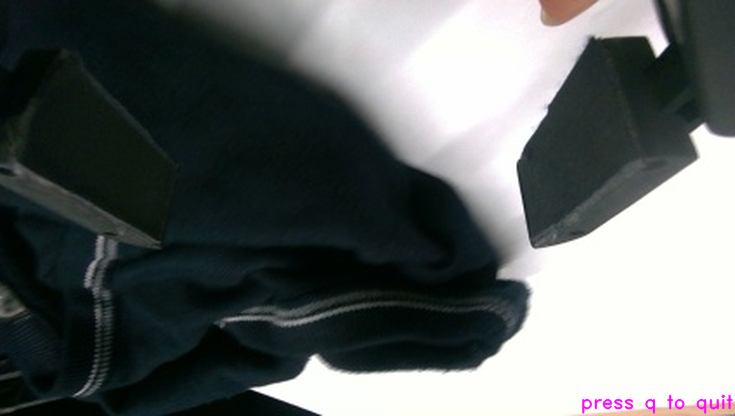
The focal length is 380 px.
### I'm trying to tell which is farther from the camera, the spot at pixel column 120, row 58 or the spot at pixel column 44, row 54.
the spot at pixel column 120, row 58

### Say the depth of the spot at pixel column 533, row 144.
~8.6 cm

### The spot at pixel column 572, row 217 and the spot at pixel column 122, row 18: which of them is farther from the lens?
the spot at pixel column 122, row 18

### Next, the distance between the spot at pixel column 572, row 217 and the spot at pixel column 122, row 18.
~16.6 cm

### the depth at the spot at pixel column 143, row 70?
~14.0 cm

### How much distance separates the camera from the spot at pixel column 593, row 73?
~6.5 cm

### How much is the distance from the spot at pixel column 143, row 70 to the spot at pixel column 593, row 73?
~14.8 cm

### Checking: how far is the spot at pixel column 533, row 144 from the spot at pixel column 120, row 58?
~14.4 cm

